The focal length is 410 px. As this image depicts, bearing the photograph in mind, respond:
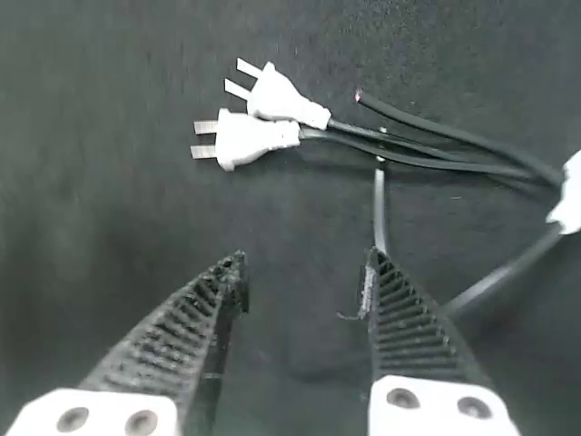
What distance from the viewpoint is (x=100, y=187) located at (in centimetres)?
20.7

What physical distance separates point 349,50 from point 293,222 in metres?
0.096

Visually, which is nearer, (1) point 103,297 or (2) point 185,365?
(2) point 185,365

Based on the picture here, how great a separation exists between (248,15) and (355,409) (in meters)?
0.202

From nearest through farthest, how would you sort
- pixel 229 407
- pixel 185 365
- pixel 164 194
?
pixel 185 365 → pixel 229 407 → pixel 164 194

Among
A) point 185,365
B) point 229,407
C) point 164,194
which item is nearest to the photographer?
point 185,365

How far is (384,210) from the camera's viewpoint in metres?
0.196

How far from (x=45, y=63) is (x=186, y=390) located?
0.704 ft

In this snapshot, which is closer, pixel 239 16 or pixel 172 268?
pixel 172 268

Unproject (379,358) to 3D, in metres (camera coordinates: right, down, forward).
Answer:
(0.020, 0.031, 0.089)

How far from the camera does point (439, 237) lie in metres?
0.192

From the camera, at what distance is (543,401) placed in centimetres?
17.4

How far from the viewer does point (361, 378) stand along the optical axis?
0.181 m

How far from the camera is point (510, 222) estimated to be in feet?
0.627

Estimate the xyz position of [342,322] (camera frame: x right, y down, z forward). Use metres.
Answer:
(0.026, 0.050, 0.186)

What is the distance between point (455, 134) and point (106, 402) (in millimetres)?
183

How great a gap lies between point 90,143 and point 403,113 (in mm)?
159

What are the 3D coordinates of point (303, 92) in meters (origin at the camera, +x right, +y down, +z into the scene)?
(0.009, -0.062, 0.211)

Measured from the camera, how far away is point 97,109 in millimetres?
216

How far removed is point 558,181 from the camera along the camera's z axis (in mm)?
193

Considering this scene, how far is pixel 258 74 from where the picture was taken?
21.4cm

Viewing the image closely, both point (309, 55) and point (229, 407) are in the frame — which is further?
point (309, 55)

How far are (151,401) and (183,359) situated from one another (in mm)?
15
